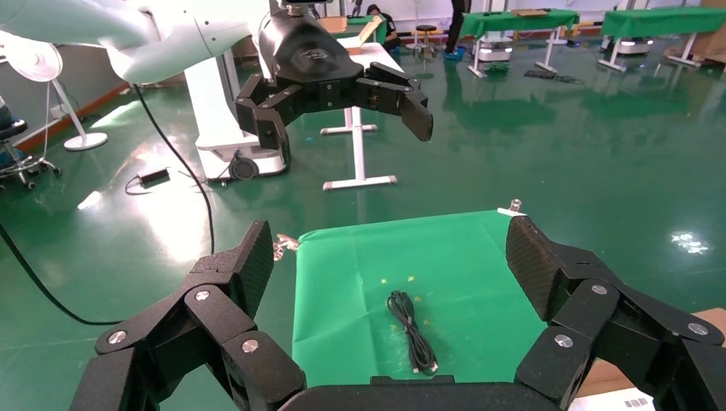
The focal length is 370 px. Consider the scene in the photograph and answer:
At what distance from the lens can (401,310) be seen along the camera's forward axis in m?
0.721

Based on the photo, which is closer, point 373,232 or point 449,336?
point 449,336

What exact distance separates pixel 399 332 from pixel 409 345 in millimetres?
34

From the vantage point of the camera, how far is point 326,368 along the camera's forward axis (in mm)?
632

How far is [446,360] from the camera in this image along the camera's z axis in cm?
64.2

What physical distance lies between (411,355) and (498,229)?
440 mm

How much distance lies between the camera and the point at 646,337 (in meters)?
0.091

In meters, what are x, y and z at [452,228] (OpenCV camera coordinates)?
(0.221, 0.047, 0.950)

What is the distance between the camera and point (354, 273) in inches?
32.36

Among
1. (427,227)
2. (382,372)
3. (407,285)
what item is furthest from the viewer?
(427,227)

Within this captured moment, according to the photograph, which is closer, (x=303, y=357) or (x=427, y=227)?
(x=303, y=357)

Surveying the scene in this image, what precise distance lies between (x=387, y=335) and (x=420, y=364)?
85 millimetres

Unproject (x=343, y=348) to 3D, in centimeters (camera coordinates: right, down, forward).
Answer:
(-3.9, 24.8, 66.3)

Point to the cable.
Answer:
(408,330)

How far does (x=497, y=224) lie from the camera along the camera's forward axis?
3.147ft

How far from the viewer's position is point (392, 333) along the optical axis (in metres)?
0.689

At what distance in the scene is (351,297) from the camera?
765 millimetres

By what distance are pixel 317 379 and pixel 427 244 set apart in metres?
0.415
